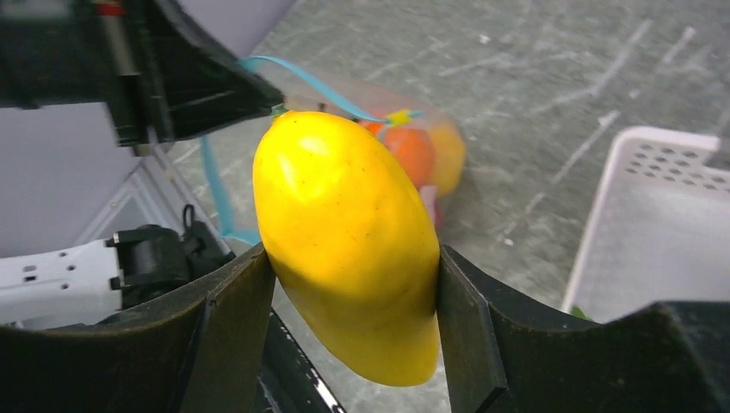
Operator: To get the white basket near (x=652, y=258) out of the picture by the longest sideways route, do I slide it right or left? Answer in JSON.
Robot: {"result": "left"}
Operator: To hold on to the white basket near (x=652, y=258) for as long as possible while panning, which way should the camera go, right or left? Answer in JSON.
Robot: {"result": "right"}
